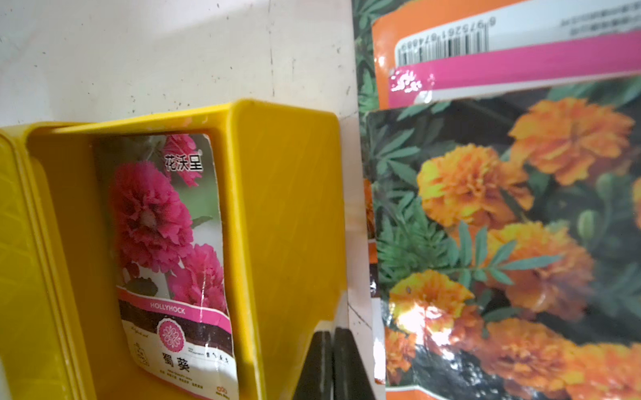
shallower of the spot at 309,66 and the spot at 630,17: the spot at 630,17
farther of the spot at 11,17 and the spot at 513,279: the spot at 11,17
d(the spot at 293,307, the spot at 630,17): 12.7 cm
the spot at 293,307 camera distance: 9.5 cm
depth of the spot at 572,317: 8.1 cm
